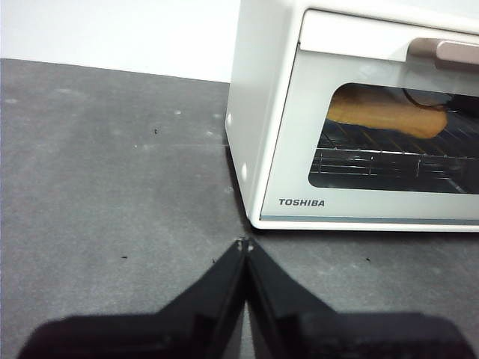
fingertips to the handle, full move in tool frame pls 121 millimetres right, 70 millimetres up and 111 millimetres forward from the fingertips.
